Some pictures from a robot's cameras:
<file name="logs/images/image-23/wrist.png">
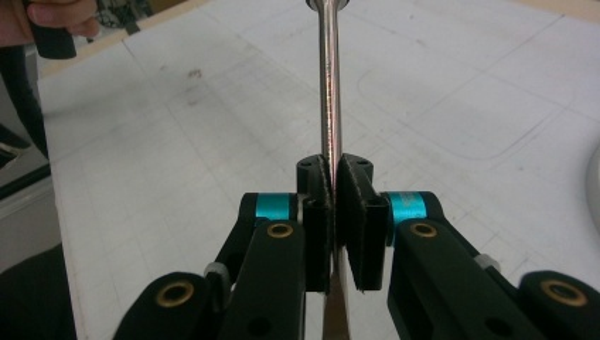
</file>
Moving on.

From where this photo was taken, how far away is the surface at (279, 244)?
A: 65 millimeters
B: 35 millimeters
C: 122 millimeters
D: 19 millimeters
A

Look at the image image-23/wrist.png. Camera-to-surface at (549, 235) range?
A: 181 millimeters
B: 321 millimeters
A

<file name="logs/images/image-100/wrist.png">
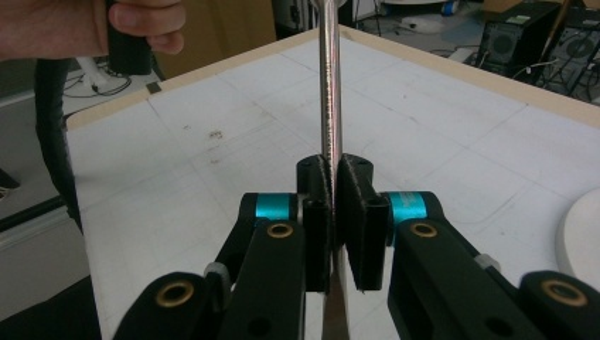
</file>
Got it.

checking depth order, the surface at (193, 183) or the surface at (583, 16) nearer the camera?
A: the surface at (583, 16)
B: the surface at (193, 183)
B

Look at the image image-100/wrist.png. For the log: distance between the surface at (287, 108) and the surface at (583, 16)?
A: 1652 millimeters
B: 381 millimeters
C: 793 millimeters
A

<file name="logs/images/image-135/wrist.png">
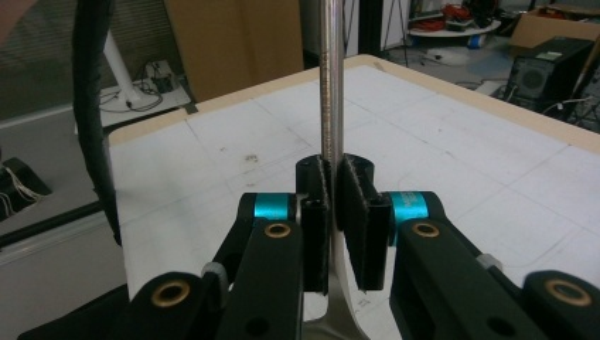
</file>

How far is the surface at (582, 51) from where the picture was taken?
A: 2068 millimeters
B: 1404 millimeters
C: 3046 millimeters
B

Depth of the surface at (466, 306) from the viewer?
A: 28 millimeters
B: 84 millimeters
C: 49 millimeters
C

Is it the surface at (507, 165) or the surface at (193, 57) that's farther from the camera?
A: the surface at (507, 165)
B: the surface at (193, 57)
B

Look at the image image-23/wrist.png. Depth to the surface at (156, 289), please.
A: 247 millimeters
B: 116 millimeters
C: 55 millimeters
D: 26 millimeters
C

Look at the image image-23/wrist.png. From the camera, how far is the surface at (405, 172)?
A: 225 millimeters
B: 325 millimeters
A

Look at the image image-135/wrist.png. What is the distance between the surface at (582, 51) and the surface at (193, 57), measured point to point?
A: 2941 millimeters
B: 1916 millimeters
B

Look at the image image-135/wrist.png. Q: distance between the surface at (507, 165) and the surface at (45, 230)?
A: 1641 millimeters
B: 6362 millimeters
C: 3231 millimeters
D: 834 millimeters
A

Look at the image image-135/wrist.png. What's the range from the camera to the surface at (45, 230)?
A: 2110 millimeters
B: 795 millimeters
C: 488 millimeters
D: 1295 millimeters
D

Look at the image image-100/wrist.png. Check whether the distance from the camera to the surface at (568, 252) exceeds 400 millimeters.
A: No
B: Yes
A

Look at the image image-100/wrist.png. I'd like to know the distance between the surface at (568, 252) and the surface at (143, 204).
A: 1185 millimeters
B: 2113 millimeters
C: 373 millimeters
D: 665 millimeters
C

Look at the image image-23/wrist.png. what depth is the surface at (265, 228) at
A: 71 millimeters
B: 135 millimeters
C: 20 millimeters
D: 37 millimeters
A

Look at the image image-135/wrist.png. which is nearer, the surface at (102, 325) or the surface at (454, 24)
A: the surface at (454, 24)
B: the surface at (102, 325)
B

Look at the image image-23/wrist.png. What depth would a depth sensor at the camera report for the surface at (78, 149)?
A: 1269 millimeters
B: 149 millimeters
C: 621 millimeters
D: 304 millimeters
D

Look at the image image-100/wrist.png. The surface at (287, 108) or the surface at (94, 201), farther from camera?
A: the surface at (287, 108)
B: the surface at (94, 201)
A

